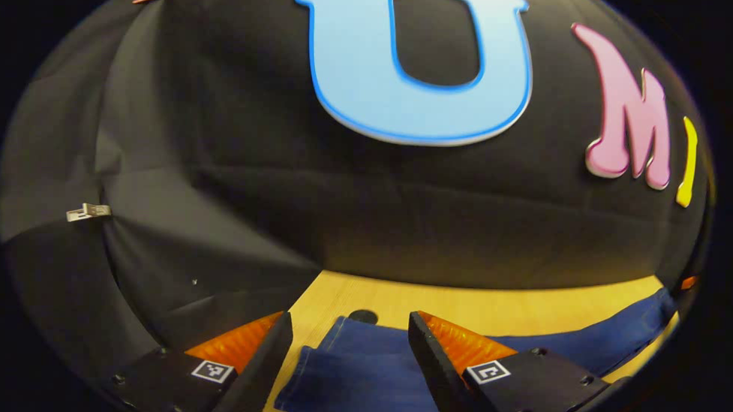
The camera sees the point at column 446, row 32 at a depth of 0.22 m.
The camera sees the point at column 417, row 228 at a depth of 0.40 m.
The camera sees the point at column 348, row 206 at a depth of 0.40 m.
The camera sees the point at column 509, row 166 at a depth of 0.30 m.
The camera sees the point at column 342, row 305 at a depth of 0.44 m.
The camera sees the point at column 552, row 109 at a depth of 0.23 m.
